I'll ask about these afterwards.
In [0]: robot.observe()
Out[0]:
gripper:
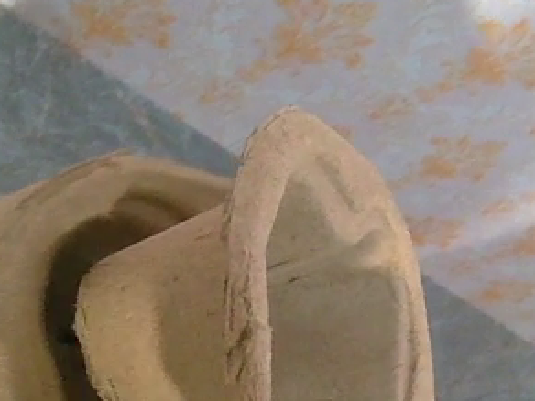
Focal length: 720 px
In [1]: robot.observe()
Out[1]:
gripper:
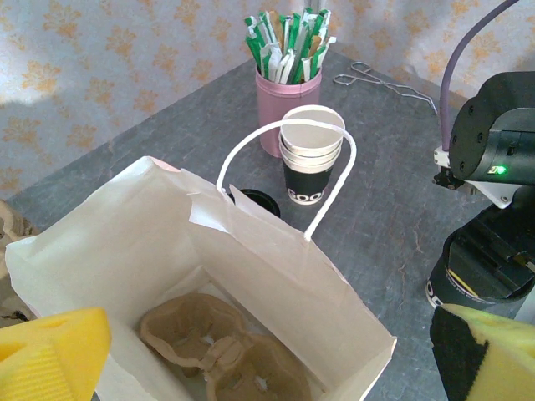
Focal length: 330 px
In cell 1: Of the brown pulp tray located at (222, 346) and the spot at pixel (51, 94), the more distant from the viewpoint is the spot at pixel (51, 94).
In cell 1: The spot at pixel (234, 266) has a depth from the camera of 328 millimetres.
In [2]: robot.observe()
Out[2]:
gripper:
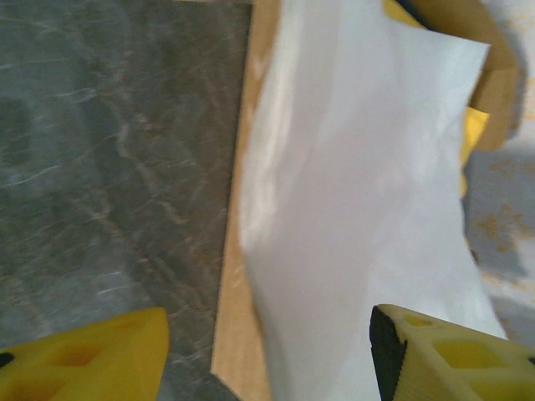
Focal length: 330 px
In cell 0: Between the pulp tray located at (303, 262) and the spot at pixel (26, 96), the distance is 235 millimetres.
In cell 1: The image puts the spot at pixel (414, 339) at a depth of 415 millimetres.
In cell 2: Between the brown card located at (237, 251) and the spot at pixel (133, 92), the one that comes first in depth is the spot at pixel (133, 92).
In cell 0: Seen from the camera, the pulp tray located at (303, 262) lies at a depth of 128 millimetres.
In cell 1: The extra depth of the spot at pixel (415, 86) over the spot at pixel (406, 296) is 329 millimetres.
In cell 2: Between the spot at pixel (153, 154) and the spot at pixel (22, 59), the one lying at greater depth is the spot at pixel (153, 154).
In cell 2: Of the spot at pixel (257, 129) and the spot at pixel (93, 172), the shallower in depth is the spot at pixel (93, 172).
